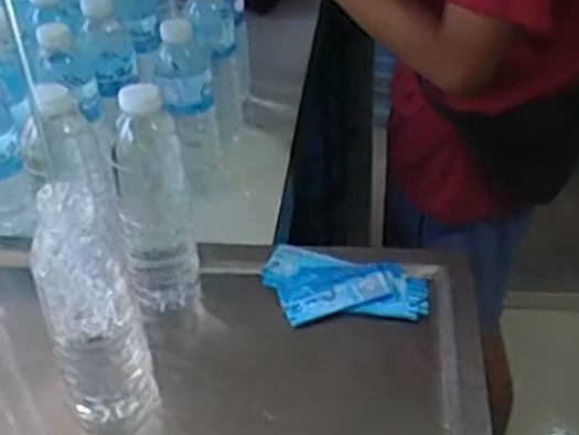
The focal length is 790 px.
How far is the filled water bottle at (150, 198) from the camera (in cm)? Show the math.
Opposite edges: (136, 82), (171, 312)
Actual size ~ 19.9 cm
Apparent size = sqrt((171 - 136)**2 + (312 - 82)**2) = 233 px
Depth = focal length * actual size / apparent size = 790 * 19.9 / 233 = 67.5 cm
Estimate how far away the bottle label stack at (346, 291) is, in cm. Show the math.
Opposite edges: (262, 281), (430, 309)
Actual size ~ 16.4 cm
Apparent size = sqrt((430 - 262)**2 + (309 - 281)**2) = 170 px
Depth = focal length * actual size / apparent size = 790 * 16.4 / 170 = 76.2 cm
